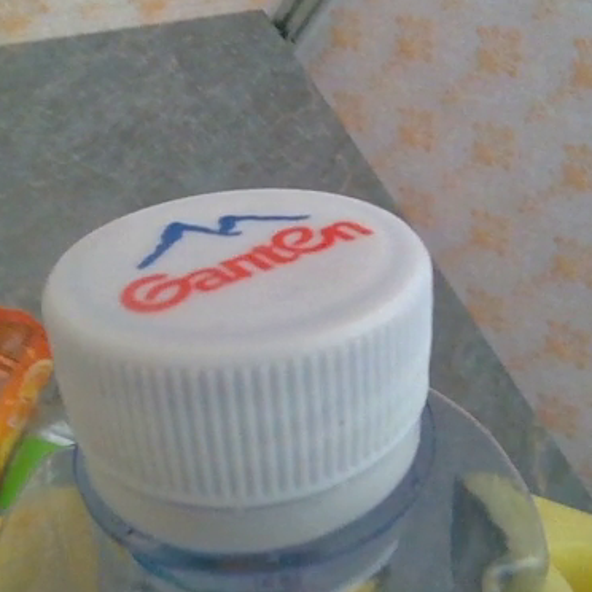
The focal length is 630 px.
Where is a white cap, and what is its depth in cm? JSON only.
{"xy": [241, 334], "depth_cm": 5.8}
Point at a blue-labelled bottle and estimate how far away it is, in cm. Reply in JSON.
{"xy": [268, 495], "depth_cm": 6.0}
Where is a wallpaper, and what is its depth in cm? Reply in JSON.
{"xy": [551, 72], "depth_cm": 57.2}
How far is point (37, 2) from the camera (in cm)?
51.4
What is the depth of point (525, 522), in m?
0.073
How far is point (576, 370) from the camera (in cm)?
66.2
